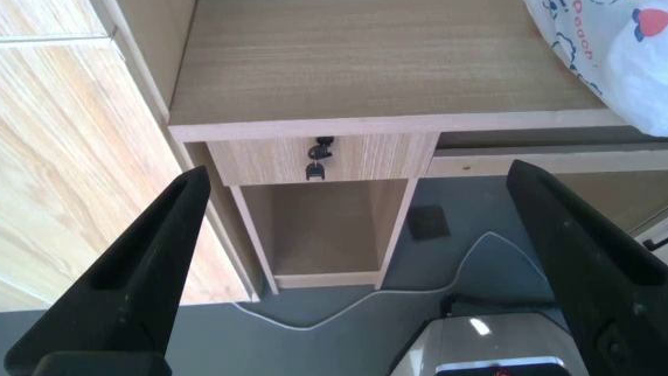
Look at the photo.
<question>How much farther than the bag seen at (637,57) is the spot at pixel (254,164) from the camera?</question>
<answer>13.2 cm behind.</answer>
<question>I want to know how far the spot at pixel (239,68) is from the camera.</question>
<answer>That's 48.3 cm.</answer>
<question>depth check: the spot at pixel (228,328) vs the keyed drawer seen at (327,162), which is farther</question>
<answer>My answer is the spot at pixel (228,328).</answer>
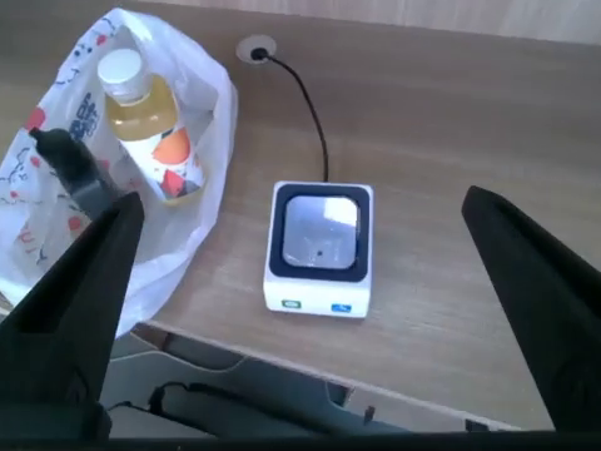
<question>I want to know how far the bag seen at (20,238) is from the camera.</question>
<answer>That's 35.2 cm.</answer>
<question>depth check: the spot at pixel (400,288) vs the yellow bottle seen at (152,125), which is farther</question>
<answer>My answer is the spot at pixel (400,288).</answer>
